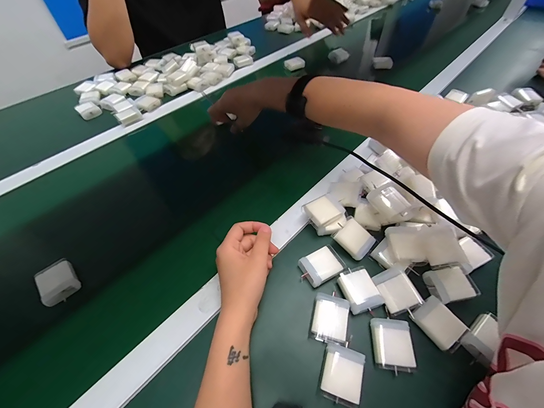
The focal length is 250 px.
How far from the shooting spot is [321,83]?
0.347 metres

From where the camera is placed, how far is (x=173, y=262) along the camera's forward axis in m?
0.579

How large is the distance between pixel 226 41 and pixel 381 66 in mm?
501

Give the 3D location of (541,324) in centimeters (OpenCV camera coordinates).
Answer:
(20.9, 9.4, 19.3)

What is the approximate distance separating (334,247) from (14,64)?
164.3cm

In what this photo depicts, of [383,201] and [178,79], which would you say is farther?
[178,79]

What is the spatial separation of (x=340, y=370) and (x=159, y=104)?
64.5 cm

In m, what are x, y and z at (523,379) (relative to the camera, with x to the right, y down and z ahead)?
(0.188, 0.131, 0.186)

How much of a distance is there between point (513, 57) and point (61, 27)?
1.871 meters

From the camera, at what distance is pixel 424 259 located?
327 mm

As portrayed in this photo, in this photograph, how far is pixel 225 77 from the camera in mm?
695

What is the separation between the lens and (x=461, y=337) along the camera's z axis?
29.1 centimetres

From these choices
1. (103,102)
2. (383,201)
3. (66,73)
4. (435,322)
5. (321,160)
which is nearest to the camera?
(435,322)

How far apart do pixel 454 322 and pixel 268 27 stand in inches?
40.15

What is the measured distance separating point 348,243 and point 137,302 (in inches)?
17.29

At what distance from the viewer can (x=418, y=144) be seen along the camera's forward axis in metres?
0.275

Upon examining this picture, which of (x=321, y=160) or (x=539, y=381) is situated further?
(x=321, y=160)

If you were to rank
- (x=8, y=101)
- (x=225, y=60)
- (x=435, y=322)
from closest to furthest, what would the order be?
(x=435, y=322), (x=225, y=60), (x=8, y=101)

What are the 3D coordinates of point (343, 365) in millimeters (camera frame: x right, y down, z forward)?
(78, 175, 270)

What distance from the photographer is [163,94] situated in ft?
2.117

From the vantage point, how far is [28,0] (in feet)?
3.629

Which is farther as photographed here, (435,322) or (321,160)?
(321,160)

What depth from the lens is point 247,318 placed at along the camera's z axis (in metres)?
0.268
